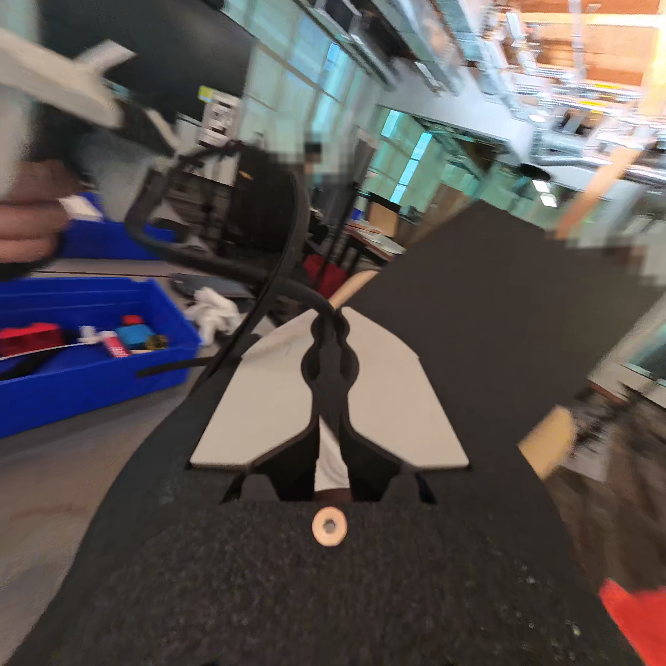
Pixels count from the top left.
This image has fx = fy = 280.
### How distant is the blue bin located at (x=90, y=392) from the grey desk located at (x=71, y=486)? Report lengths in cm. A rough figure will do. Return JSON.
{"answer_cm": 11}

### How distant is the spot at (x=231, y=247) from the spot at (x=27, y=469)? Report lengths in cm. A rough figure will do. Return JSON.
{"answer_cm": 156}

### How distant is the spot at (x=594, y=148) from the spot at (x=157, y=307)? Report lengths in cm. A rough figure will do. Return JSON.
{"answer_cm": 552}

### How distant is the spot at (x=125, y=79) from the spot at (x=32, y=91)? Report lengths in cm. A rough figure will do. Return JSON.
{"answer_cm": 390}

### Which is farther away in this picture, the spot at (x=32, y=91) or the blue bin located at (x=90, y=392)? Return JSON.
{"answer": "blue bin located at (x=90, y=392)"}

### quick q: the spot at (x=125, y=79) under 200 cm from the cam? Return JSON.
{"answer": false}

